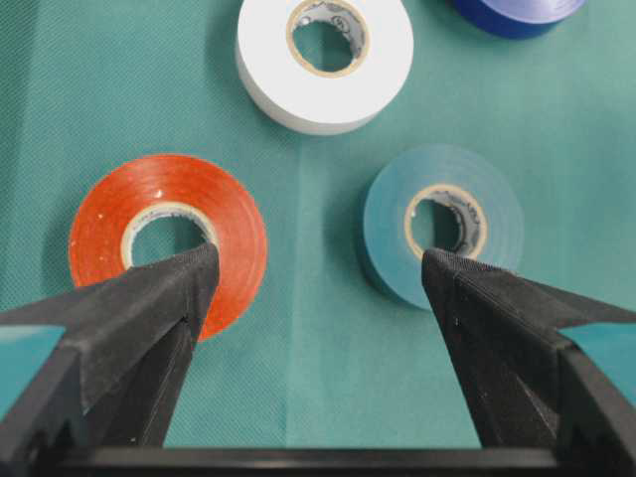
The depth at the spot at 36,135 is 10.1 in.
The distance separating the spot at 398,86 and the spot at 521,218 is roughly 3.1 in.
The spot at 143,51 appears at a camera distance of 10.6 in.
Relative to the camera, the spot at 400,181 sits at a depth of 10.5 in.
Seen from the camera, the spot at 521,218 lies at a depth of 10.9 in.
